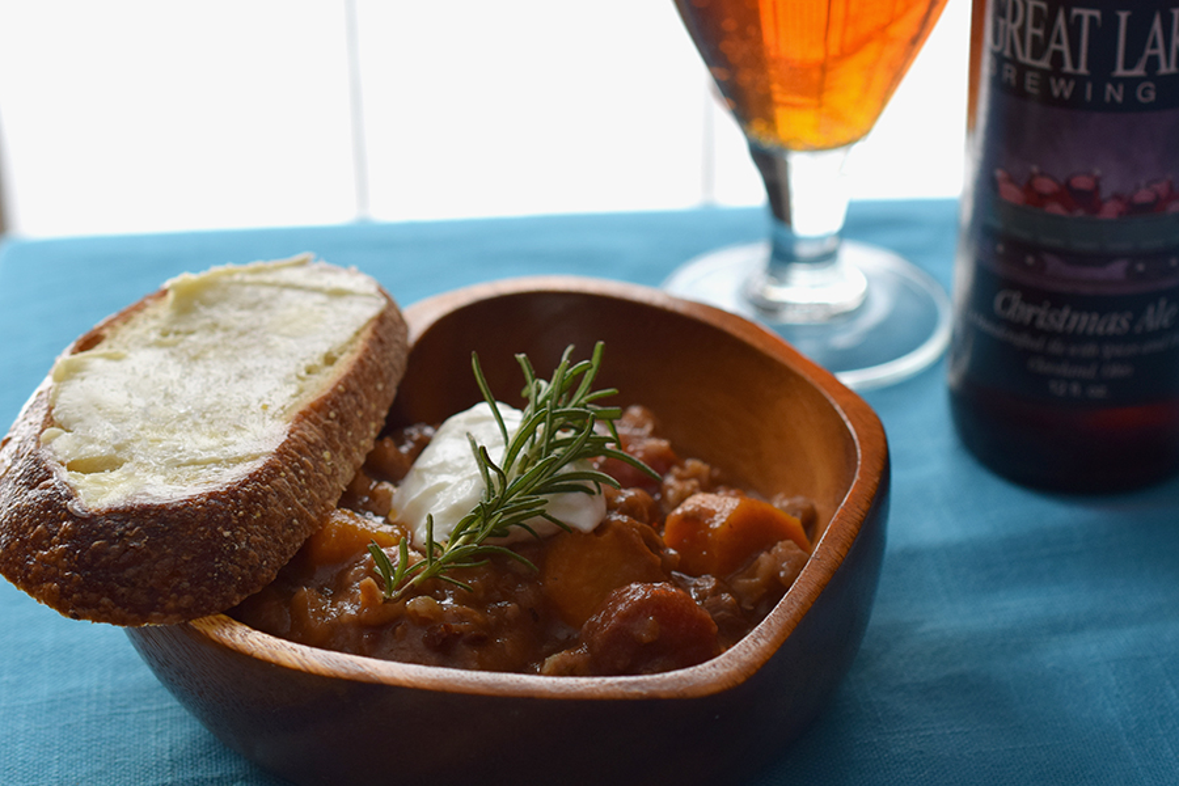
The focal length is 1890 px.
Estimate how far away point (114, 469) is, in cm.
34.2
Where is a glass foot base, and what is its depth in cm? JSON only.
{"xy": [849, 337], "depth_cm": 48.4}
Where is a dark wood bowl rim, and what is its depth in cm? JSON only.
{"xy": [615, 685], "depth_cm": 30.3}
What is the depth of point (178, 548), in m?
0.32
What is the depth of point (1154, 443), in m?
0.41
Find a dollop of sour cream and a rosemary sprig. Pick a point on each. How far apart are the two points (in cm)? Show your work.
Dollop of sour cream: at (464, 481), depth ≈ 35.3 cm
Rosemary sprig: at (520, 470), depth ≈ 35.0 cm
Difference across the image ≈ 1.1 cm
Depth difference = 35.3 - 35.0 = 0.3 cm
Distance = √(difference across the image² + depth difference²) = √(1.1² + 0.3²) = 1.1 cm
